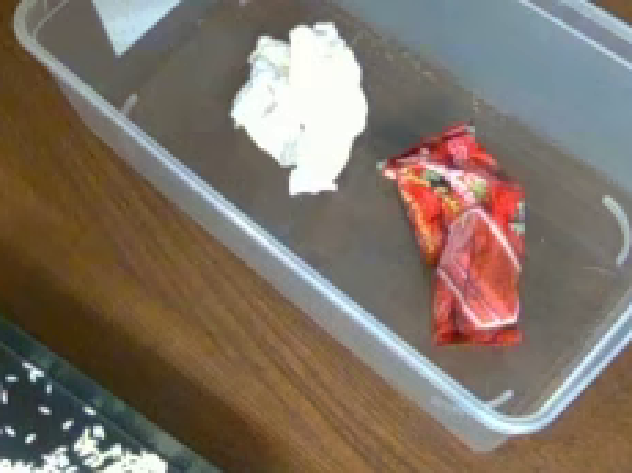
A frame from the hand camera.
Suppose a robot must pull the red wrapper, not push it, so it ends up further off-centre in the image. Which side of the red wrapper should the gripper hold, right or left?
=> right
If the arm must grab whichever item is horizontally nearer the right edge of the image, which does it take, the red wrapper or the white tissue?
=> the red wrapper
